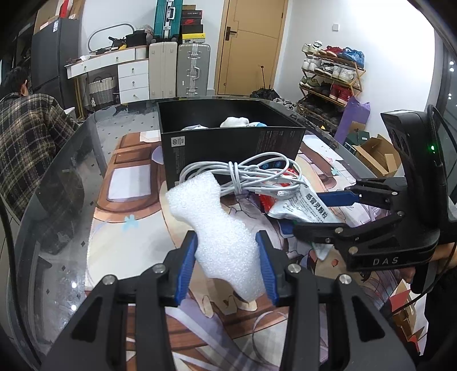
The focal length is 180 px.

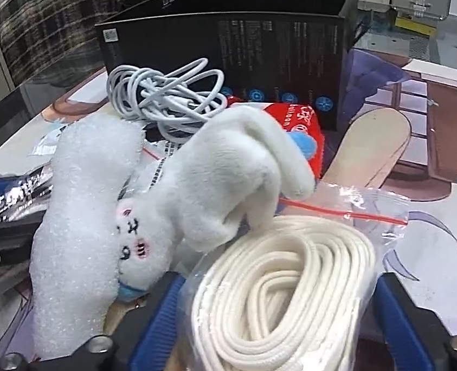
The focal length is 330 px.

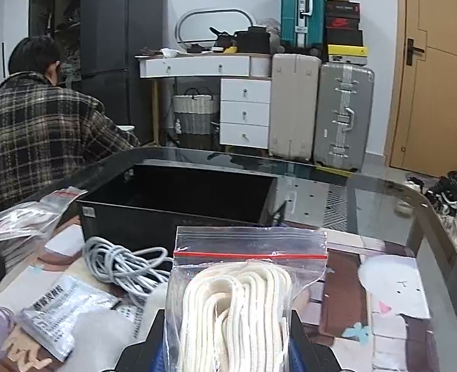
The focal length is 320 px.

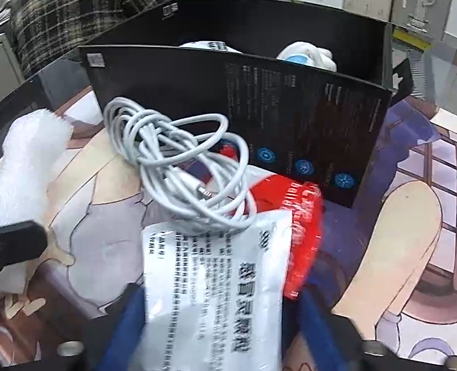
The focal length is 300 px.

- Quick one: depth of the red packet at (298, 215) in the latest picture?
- about 4.8 inches
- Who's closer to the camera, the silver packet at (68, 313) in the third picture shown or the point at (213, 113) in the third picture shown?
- the silver packet at (68, 313) in the third picture shown
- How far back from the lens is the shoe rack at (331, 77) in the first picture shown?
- about 44.5 inches
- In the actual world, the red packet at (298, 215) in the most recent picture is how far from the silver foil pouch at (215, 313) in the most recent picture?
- about 2.0 inches
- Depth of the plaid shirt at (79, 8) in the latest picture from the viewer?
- about 22.9 inches
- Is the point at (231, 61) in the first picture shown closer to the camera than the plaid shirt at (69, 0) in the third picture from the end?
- no
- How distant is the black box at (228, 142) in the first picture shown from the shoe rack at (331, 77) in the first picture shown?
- about 64.8 inches
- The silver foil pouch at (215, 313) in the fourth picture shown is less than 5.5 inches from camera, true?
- yes
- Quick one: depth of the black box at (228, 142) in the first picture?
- about 6.8 inches
